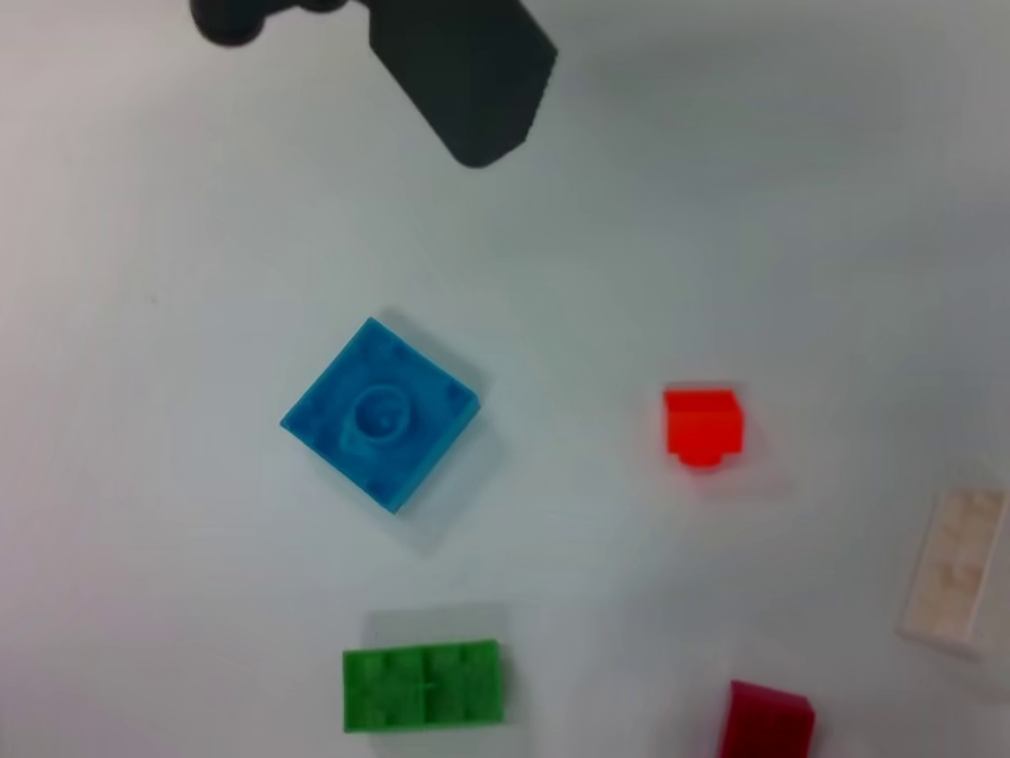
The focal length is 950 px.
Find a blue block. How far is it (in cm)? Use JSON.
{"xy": [381, 414], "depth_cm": 21.0}
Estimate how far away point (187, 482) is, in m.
0.219
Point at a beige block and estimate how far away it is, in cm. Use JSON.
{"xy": [950, 566], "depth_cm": 19.1}
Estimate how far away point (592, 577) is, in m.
0.204
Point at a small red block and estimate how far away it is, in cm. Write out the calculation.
Position in the image: (706, 424)
Endpoints: (703, 387), (703, 469)
Size in the image = 469 - 387 = 82 px
Actual size ~ 1.8 cm
Distance = focal length * actual size / size in the image = 950 * 1.8 / 82 = 20.9 cm
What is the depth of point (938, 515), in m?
0.198
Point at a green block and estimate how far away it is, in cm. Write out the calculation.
Position in the image: (423, 687)
Endpoints: (343, 692), (502, 681)
Size in the image = sqrt((502 - 343)**2 + (692 - 681)**2) = 159 px
Actual size ~ 3.2 cm
Distance = focal length * actual size / size in the image = 950 * 3.2 / 159 = 19.1 cm
